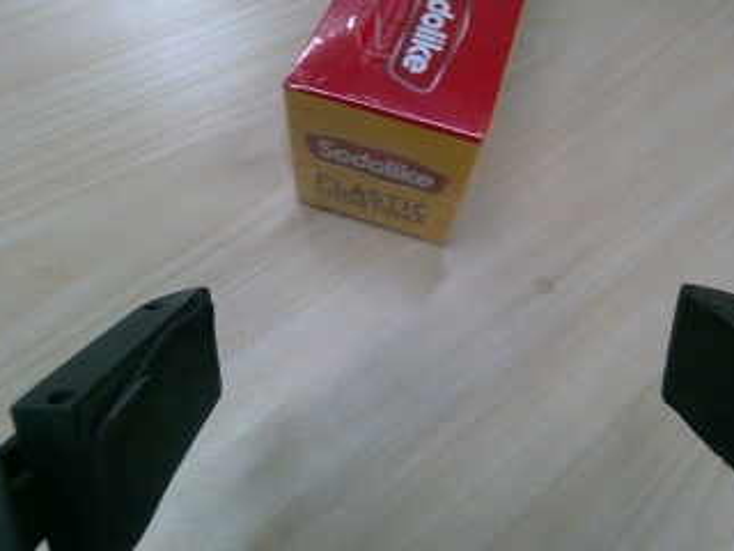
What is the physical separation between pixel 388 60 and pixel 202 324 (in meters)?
0.085

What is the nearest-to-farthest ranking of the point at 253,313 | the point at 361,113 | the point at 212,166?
the point at 361,113 < the point at 253,313 < the point at 212,166

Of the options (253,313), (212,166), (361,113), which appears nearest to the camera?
(361,113)

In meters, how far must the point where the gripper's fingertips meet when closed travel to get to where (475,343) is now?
0.043

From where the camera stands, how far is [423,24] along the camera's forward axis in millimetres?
138

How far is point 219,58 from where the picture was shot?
0.197m

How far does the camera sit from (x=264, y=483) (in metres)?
0.130

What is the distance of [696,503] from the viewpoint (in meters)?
0.131

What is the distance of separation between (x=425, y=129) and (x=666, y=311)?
101 mm

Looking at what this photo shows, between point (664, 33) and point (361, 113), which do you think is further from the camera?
point (664, 33)

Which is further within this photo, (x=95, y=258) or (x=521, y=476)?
(x=95, y=258)

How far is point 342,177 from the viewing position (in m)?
0.150

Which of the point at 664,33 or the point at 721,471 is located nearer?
the point at 721,471

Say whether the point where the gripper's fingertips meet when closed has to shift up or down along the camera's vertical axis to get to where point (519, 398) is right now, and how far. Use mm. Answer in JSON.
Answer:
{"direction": "down", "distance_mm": 28}

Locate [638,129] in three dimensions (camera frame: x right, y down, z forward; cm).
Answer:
(10.8, -5.8, 19.2)

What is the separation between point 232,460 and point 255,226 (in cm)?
7.2

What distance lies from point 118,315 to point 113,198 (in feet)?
0.138

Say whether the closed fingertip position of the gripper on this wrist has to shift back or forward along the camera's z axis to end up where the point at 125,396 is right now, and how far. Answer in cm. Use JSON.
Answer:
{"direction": "back", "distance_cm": 4.5}

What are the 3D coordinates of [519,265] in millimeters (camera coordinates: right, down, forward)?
(50, -3, 162)

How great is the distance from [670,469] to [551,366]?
0.139 feet

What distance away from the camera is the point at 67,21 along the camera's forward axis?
20.1cm

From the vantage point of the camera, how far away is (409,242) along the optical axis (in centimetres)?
16.4

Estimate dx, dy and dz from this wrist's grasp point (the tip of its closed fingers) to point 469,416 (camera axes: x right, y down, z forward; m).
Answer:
(0.014, 0.032, 0.027)

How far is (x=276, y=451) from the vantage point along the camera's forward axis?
0.439 feet

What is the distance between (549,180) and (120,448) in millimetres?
160

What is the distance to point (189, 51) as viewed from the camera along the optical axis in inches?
7.77

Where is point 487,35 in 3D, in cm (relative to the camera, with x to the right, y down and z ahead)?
(3.4, -6.8, 13.8)
